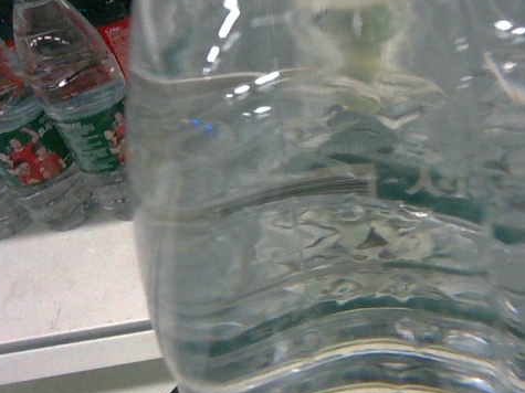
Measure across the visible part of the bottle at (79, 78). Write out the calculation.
Actual size: about 6.1 cm
Opposite edges: (41, 101), (114, 59)
Size in the image = sqrt((114 - 41)^2 + (101 - 59)^2) = 84 px
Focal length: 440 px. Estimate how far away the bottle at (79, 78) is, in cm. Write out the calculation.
Depth = focal length * actual size / size in the image = 440 * 6.1 / 84 = 32.0 cm
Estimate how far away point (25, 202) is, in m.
0.37
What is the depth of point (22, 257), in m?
0.40
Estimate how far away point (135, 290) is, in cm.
35.5
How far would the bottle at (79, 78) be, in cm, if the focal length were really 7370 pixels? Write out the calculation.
Depth = focal length * actual size / size in the image = 7370 * 6.1 / 84 = 535.2 cm
